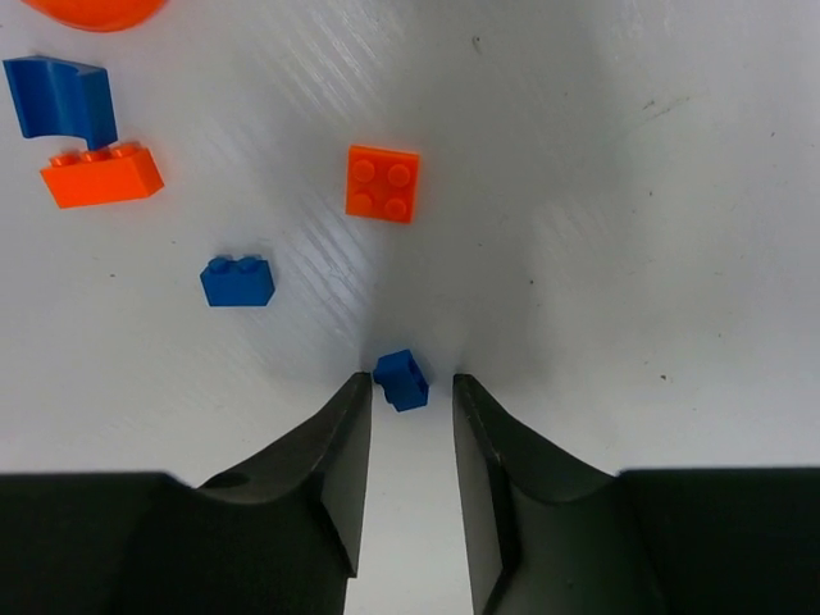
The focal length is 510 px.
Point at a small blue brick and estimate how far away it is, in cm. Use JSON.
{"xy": [240, 282], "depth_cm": 12.8}
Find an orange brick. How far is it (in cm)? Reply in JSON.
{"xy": [382, 176], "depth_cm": 11.4}
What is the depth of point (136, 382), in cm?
15.9
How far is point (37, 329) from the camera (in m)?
0.150
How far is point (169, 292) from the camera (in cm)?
13.9
